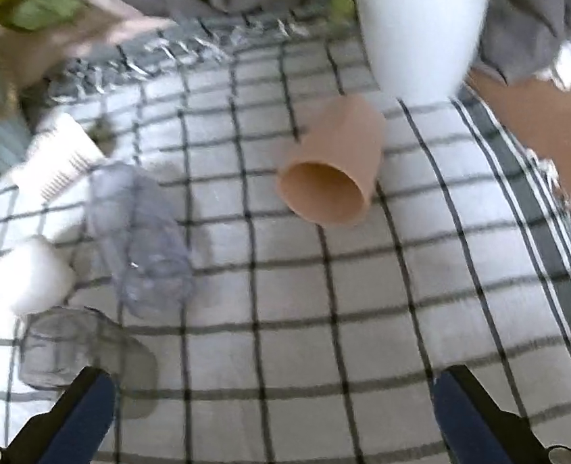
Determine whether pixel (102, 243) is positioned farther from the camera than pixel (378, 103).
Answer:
No.
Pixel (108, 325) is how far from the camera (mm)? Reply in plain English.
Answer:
Looks like 245 millimetres.
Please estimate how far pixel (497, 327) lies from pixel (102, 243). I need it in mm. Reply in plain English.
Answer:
approx 309 millimetres
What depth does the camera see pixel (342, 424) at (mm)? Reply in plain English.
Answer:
Depth: 257 millimetres.
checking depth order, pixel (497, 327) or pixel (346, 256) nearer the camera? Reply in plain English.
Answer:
Pixel (497, 327) is closer.
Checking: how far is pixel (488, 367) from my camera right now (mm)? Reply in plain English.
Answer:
Around 262 millimetres.
